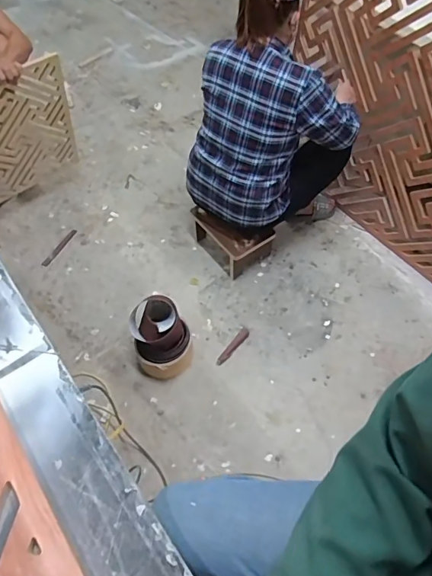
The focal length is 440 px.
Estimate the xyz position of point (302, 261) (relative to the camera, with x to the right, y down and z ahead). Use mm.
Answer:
(349, -110, 1721)

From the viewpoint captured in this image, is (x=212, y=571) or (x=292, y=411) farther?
(x=292, y=411)

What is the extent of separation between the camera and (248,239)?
159.0cm

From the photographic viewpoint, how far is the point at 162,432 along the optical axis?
54.69 inches

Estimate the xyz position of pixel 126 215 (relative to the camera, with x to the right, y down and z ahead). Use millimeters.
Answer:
(-356, -309, 1866)

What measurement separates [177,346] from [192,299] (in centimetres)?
23.4

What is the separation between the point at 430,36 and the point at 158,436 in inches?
57.37

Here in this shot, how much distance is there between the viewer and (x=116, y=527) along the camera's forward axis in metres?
0.565

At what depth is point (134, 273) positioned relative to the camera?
1.704m

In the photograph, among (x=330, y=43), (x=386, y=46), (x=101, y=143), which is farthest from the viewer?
(x=101, y=143)

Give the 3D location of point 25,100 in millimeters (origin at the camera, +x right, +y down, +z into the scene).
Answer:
(-621, -627, 1506)

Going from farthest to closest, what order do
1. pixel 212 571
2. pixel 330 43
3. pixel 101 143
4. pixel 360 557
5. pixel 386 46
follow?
1. pixel 101 143
2. pixel 330 43
3. pixel 386 46
4. pixel 212 571
5. pixel 360 557

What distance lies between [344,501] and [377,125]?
57.78 inches

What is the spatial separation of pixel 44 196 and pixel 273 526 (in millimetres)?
1744

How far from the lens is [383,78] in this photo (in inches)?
55.55

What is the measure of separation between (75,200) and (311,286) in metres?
1.047

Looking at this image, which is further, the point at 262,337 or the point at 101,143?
the point at 101,143

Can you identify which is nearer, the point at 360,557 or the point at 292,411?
the point at 360,557

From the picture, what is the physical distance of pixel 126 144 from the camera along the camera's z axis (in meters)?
2.111

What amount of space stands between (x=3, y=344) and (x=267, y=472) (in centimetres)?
89.3

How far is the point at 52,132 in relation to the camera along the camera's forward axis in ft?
5.531

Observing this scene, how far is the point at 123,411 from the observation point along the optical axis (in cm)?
142.6

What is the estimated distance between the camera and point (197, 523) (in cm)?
57.4
